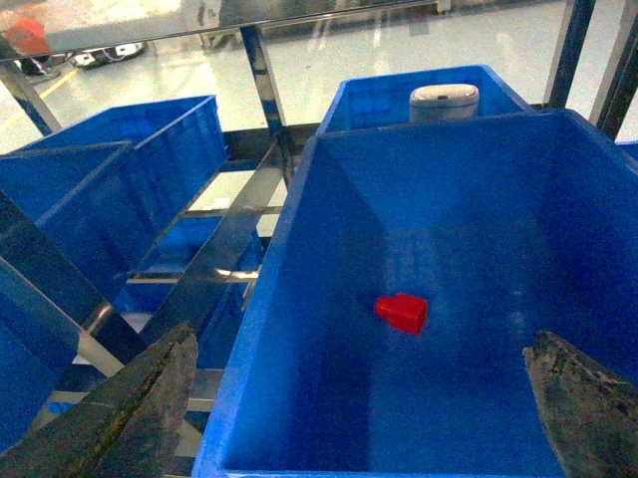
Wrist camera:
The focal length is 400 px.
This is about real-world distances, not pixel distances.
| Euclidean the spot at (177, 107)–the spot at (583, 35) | 93.2 cm. |
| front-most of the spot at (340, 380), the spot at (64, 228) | The spot at (340, 380). |
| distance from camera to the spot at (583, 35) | 78.9 cm. |
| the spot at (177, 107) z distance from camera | 103.4 cm. |
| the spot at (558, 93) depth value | 86.4 cm. |
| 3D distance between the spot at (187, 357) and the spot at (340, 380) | 37.1 cm. |
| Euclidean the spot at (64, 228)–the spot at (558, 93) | 96.8 cm. |
